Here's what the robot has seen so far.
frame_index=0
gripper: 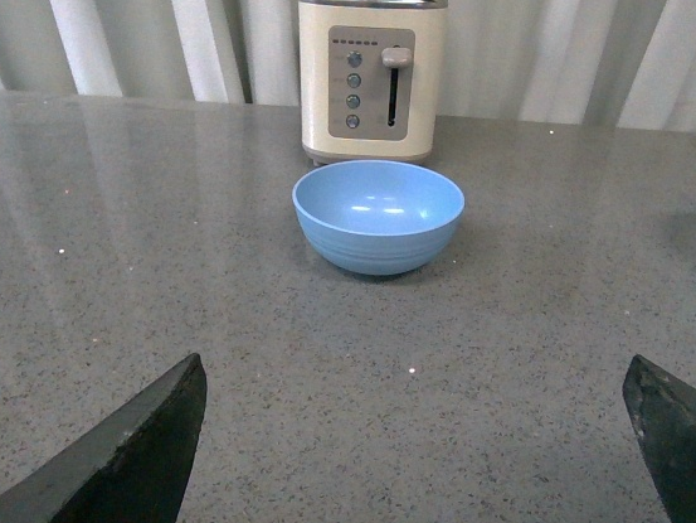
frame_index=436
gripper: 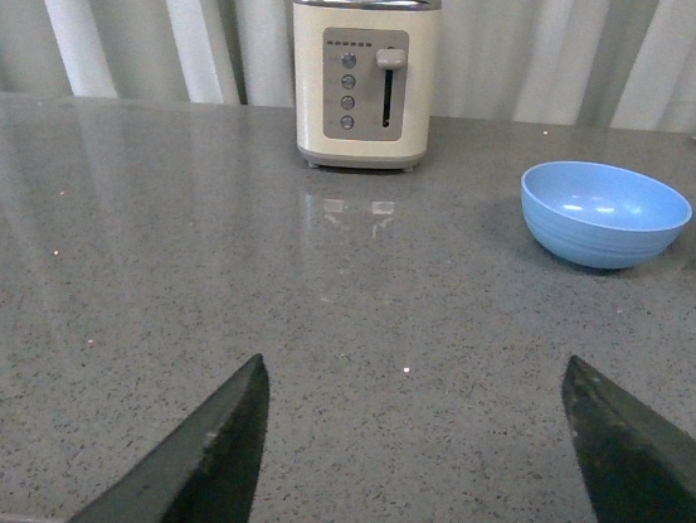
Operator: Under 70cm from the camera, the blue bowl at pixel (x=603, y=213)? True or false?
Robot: True.
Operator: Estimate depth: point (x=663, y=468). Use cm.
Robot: I'd estimate 7cm.
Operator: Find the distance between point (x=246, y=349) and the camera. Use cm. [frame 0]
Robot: Depth: 32cm.
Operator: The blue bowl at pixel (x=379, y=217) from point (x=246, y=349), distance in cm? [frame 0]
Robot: About 19cm, straight-line.
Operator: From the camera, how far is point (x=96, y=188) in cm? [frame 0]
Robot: 52cm or so.
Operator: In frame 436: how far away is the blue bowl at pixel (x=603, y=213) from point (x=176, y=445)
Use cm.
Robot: My estimate is 48cm.
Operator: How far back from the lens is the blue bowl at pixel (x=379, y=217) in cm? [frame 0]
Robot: 46cm or so.
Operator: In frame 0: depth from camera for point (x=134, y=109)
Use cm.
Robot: Around 77cm.
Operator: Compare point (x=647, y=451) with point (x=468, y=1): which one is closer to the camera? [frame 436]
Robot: It looks like point (x=647, y=451) is nearer.
